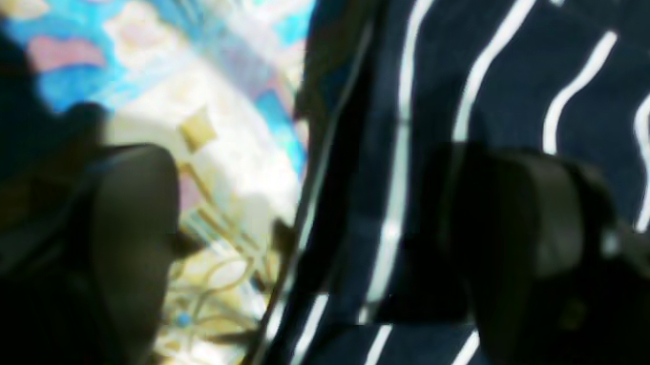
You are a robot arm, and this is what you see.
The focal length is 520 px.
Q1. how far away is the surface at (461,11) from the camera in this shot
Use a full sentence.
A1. The camera is separated from the surface at (461,11) by 10.3 cm.

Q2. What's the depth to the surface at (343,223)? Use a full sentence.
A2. The surface at (343,223) appears at a camera distance of 11.6 cm.

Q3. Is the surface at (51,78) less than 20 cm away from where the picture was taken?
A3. yes

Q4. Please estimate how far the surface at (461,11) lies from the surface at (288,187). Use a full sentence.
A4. distance from the surface at (461,11) to the surface at (288,187) is roughly 5.2 cm

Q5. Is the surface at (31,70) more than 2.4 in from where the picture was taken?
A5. yes

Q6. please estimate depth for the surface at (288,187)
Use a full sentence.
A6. The distance between the lens and the surface at (288,187) is 11.9 cm.

